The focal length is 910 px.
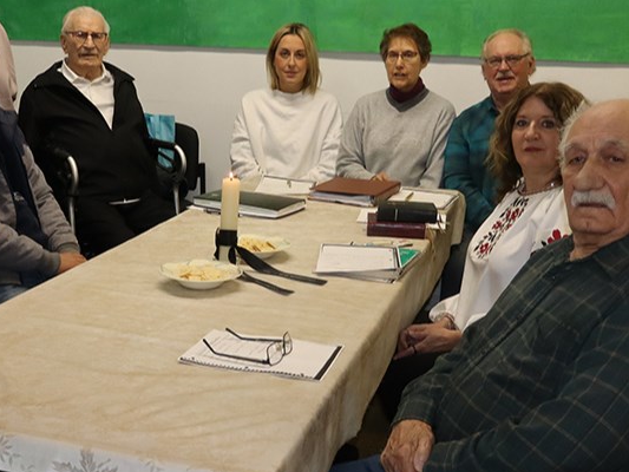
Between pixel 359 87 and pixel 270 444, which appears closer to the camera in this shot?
pixel 270 444

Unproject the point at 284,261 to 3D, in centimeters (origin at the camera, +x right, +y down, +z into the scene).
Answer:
(-8, 6, 231)

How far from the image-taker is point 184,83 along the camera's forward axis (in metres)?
4.59

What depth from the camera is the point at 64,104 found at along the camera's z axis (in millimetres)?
3759

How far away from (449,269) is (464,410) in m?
1.63

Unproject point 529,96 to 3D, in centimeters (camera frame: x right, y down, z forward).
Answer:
(54, -35, 235)

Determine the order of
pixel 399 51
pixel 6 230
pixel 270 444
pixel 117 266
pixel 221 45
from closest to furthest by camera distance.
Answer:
pixel 270 444, pixel 117 266, pixel 6 230, pixel 399 51, pixel 221 45

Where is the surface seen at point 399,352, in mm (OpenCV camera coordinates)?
(220, 303, 2394)

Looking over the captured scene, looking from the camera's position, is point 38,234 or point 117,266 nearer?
point 117,266

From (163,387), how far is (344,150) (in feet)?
8.26

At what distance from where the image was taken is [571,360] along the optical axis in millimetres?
1538

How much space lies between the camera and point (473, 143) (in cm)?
356

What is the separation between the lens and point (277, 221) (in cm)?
277

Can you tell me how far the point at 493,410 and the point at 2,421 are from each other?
2.76 feet

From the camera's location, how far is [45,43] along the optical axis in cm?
473

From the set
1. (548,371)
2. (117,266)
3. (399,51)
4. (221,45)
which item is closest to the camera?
(548,371)

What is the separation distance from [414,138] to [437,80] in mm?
627

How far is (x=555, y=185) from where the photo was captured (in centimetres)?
231

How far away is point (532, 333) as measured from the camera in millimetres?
1601

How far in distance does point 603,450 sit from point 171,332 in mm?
794

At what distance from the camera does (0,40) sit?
3855 mm

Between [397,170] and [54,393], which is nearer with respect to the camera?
[54,393]

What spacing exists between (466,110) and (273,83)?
84 centimetres
